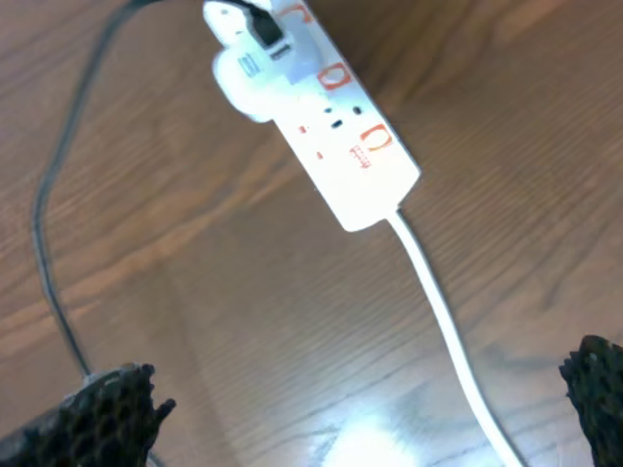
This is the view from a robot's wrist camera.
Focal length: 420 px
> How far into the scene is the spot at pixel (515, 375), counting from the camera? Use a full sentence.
From the lens, the spot at pixel (515, 375) is about 0.286 metres away.
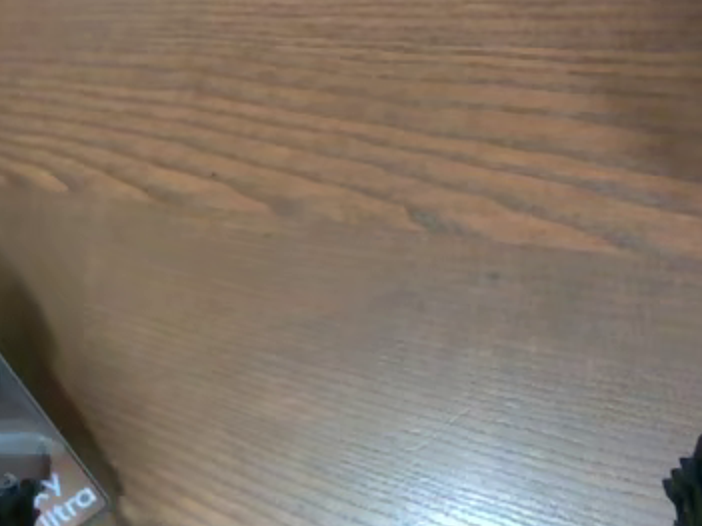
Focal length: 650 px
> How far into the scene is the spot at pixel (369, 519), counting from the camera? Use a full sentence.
From the lens, the spot at pixel (369, 519) is about 0.314 metres away.
